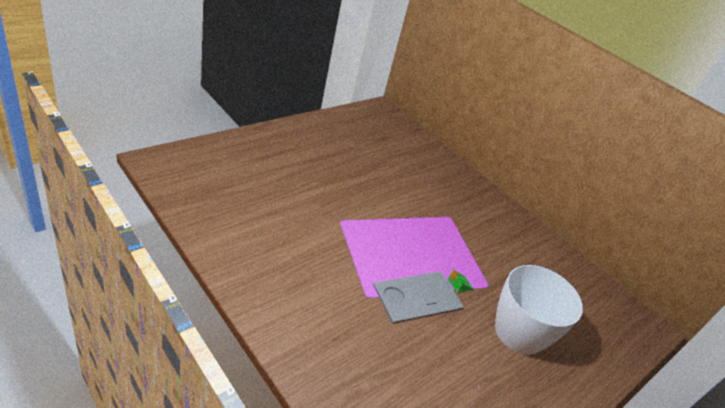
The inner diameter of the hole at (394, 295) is 4.6 centimeters.
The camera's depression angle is 39 deg.
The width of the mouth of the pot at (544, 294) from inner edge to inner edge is 15.0 centimeters.
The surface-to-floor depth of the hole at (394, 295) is 0.7 centimeters.
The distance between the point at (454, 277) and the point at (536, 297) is 17.7 centimeters.
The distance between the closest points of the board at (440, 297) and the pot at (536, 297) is 6.8 centimeters.
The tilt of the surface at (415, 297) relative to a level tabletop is 0 deg.
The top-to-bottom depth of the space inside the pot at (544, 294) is 12.5 centimeters.
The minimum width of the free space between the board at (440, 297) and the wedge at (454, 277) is 0.9 centimeters.
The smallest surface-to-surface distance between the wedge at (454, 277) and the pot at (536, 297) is 7.6 centimeters.
